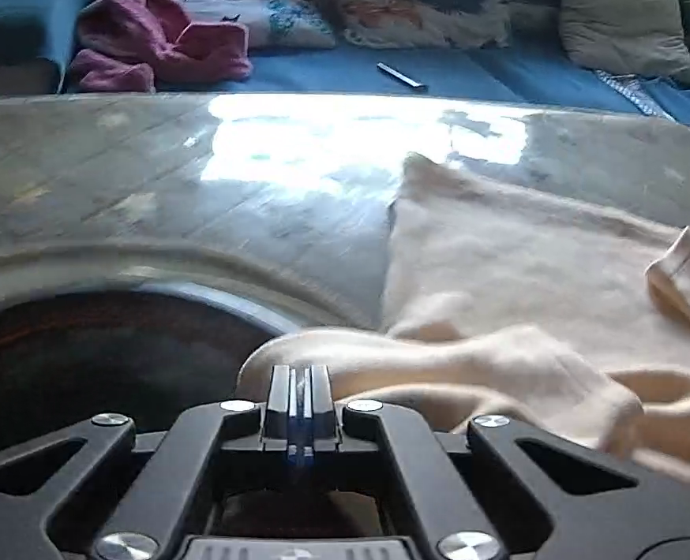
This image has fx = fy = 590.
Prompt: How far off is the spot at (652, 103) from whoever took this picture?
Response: That's 170.4 cm.

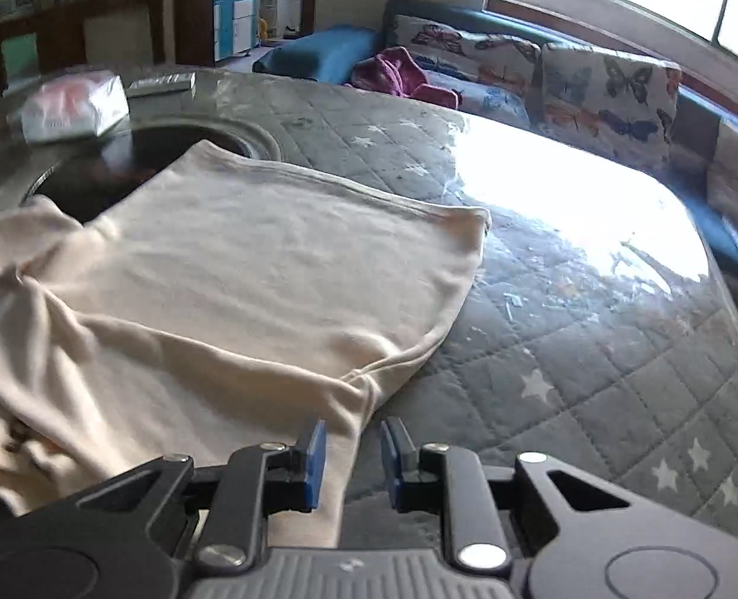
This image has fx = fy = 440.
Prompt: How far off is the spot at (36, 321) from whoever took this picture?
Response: That's 21.8 cm.

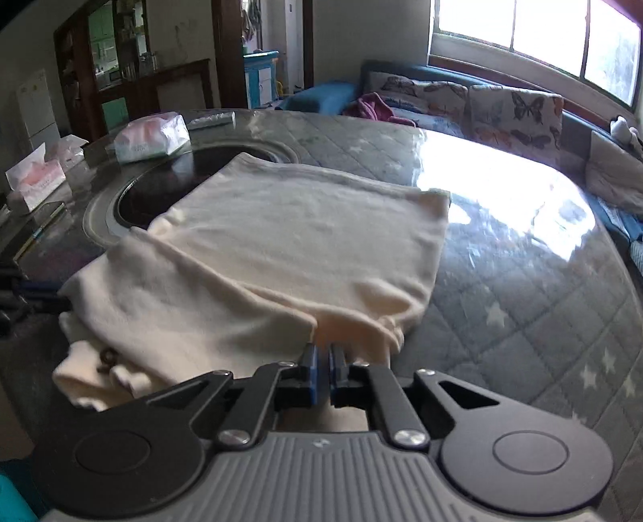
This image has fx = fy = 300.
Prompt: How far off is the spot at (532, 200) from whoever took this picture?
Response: That's 34.8 cm.

